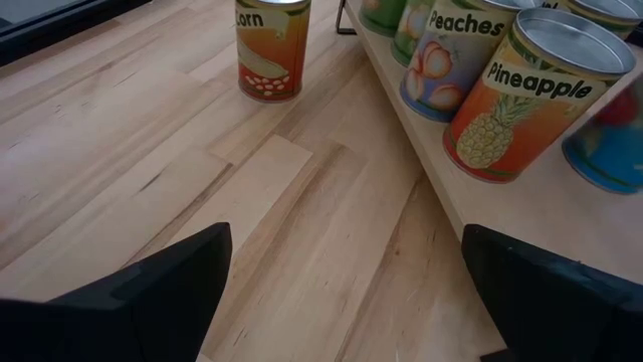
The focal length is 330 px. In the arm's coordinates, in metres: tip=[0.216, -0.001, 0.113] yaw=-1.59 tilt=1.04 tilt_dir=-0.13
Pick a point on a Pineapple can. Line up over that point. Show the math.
Pineapple can: pixel (561, 59)
Where the gripper would land: (302, 338)
Error right in the picture: about 0.114 m
Error up in the picture: about 0.107 m
Picture right, in the arm's axes = (cos(yaw), sin(yaw)) = (cos(-1.59), sin(-1.59)) = (-0.019, -1.000)
Picture up, in the arm's axes = (-sin(yaw), cos(yaw)) = (1.000, -0.019)
Move = error right * picture right + error up * picture up = 0.114 * (-0.019, -1.000) + 0.107 * (1.000, -0.019) = (0.105, -0.116) m
Goal = tip + move = (0.216, -0.001) + (0.105, -0.116) = (0.321, -0.117) m
Distance to move = sqrt(0.105^2 + (-0.116)^2) = 0.156 m
Lined up to begin with (within 0.02 m)? 0.156 >= 0.02, so no
